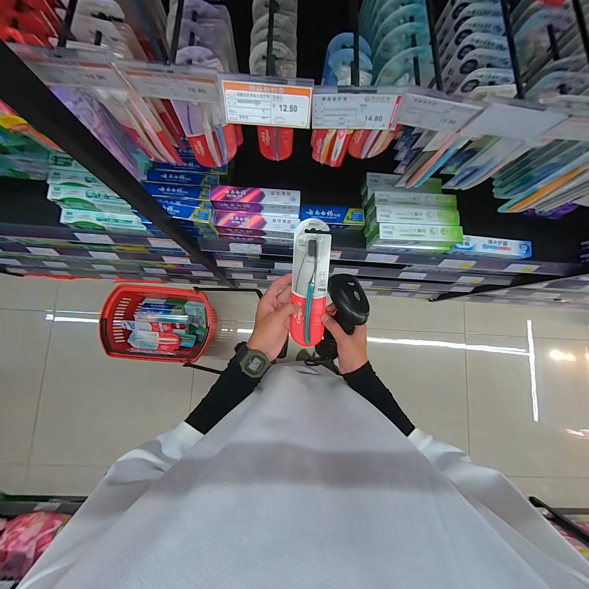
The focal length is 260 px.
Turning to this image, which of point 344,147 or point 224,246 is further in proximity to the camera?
point 224,246

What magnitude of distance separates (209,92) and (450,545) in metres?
0.486

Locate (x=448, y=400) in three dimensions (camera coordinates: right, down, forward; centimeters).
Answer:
(92.4, 63.4, 153.6)

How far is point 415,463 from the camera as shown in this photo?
11.05 inches

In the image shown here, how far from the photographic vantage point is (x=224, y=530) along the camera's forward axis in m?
0.193

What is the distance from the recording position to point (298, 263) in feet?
1.453

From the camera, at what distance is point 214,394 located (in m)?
0.417

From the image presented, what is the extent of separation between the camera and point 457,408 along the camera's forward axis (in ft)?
4.961

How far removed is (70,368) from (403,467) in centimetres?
183.8

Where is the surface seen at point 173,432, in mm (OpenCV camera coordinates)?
(-190, 218, 404)

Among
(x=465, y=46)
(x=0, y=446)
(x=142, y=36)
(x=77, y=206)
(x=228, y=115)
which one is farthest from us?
(x=0, y=446)

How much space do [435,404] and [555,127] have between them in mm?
1611

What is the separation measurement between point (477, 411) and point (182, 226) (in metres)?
2.090

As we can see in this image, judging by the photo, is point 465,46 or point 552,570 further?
point 465,46

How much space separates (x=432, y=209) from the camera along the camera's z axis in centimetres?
68.2

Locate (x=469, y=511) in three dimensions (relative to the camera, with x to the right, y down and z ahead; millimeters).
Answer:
(159, 197, 233)

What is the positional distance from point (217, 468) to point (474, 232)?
1255 mm

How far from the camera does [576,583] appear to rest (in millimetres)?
195

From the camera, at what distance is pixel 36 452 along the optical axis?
1.342 m

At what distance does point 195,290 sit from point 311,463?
3.265 feet

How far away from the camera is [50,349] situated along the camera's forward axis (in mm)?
1371

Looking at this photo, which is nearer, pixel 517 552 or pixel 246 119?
pixel 517 552

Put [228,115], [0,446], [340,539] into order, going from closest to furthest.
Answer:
[340,539], [228,115], [0,446]
